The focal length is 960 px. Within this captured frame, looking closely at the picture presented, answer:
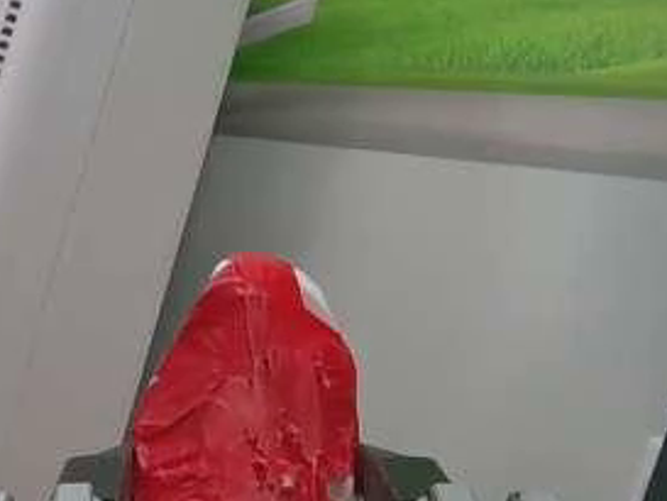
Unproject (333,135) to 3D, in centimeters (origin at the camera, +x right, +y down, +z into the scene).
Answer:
(-0.4, -15.6, 131.1)

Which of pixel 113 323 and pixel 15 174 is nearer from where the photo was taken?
pixel 15 174

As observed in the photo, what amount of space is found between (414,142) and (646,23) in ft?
0.98

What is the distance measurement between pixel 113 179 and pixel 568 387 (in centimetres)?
52.4

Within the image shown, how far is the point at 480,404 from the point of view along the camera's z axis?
3.577 feet

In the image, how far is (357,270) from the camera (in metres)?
1.24

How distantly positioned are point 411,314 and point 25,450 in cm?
48.1

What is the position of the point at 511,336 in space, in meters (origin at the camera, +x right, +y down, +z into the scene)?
(0.192, 0.094, 1.086)

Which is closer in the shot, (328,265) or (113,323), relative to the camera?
(113,323)

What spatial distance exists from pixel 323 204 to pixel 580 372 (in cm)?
42.2

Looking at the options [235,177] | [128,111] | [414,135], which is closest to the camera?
[128,111]

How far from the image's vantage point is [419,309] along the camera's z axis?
1168 mm

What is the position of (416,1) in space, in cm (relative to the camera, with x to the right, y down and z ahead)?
(10.4, -32.5, 127.1)

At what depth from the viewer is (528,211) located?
110.6 centimetres

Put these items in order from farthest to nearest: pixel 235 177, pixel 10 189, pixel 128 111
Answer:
pixel 235 177, pixel 128 111, pixel 10 189

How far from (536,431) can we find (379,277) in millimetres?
278

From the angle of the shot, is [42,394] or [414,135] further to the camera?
[414,135]

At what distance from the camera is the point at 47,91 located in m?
0.91

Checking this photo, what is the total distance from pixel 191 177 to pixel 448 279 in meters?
0.33

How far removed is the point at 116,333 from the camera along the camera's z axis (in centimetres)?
103.3

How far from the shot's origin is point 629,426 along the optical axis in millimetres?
986

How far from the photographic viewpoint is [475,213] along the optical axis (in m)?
1.15

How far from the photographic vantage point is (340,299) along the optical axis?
48.78 inches
